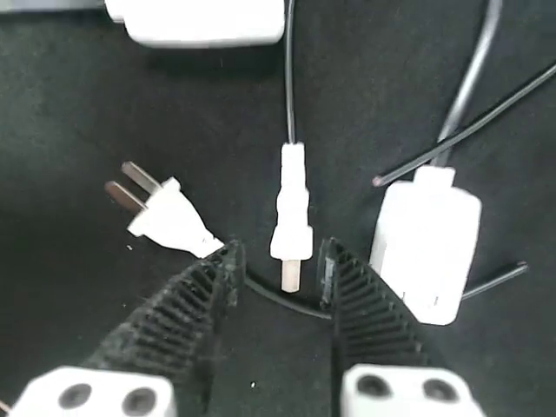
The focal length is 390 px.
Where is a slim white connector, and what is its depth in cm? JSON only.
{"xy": [292, 214], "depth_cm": 13.9}
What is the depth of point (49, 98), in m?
0.143
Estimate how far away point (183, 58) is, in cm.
13.9
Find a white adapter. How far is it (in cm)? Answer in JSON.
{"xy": [426, 248], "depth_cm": 13.7}
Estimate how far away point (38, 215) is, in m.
0.154
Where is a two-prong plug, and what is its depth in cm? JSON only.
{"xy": [164, 217], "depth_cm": 13.9}
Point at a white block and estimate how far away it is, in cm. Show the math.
Pixel: (199, 22)
Opposite edges: (124, 24), (284, 24)
Apparent size = 284 − 124 = 160 px
Real size ≈ 4.9 cm
Depth = focal length × real size / apparent size = 390 × 4.9 / 160 = 11.9 cm
